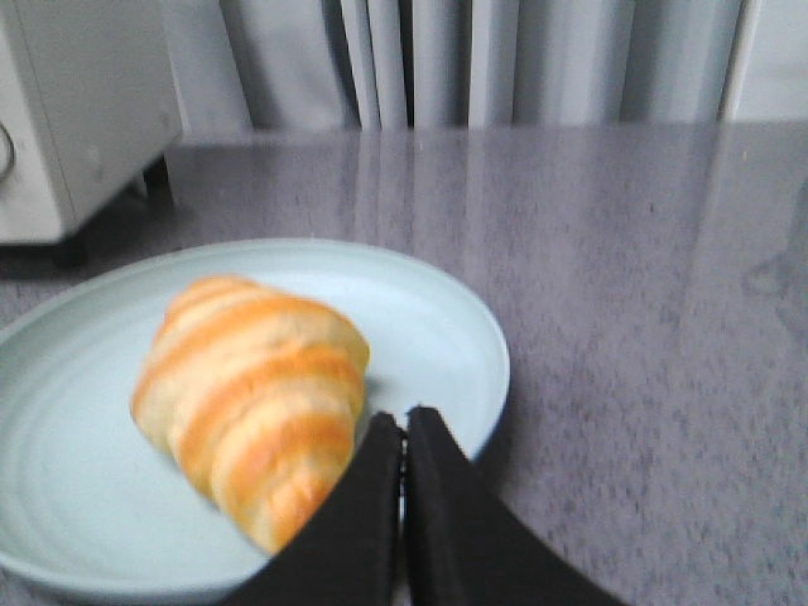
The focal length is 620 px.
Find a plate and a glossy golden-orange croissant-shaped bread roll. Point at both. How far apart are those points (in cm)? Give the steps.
Plate: pixel (105, 524), depth ~ 18.9 cm
Glossy golden-orange croissant-shaped bread roll: pixel (250, 388), depth ~ 19.9 cm
Offset in the image plane ~ 5.7 cm
Depth offset = 19.9 - 18.9 = 1.0 cm
Distance = sqrt(offset in the image plane**2 + depth offset**2) = sqrt(5.7**2 + 1.0**2) = 5.8 cm
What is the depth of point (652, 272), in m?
0.347
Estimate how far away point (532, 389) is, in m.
0.251
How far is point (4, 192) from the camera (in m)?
0.312
